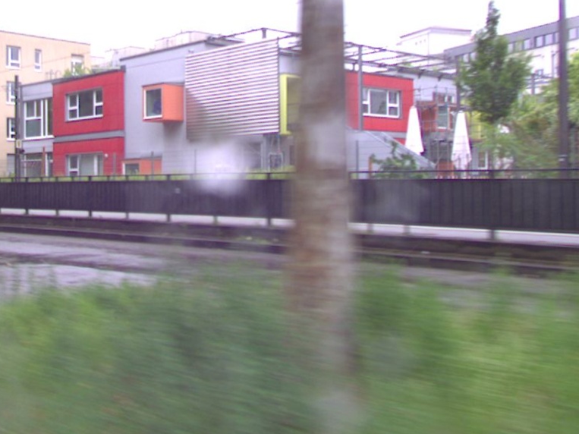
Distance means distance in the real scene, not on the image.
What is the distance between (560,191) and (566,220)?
389 millimetres

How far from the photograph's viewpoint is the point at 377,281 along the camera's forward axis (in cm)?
1279

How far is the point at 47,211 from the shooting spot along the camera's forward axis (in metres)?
19.2

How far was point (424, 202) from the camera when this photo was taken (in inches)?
487

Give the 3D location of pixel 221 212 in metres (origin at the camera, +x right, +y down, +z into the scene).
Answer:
(-1.40, -0.09, 15.26)

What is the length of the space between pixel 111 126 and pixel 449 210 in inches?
1205

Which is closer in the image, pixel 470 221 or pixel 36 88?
pixel 470 221

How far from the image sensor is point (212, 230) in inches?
600

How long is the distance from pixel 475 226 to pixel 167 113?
2567 centimetres

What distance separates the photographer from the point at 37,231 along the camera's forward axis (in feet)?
61.0

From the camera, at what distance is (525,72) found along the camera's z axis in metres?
23.0

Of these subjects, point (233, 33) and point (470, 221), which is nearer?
point (470, 221)

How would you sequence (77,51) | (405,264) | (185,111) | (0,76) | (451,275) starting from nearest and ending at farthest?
(451,275) < (405,264) < (185,111) < (0,76) < (77,51)

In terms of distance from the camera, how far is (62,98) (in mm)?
43153

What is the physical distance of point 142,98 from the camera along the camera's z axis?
38734mm

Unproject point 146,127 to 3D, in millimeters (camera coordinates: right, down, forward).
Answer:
(-7467, -4471, 38521)

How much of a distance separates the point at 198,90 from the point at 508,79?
16.4m

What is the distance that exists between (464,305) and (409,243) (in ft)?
3.97

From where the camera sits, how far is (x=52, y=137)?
4362 centimetres

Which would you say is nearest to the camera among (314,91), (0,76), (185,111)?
(185,111)

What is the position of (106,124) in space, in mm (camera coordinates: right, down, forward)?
(-9972, -4915, 40078)

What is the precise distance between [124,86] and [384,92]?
1508 cm

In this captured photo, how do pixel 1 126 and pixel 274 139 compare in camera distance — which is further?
pixel 1 126
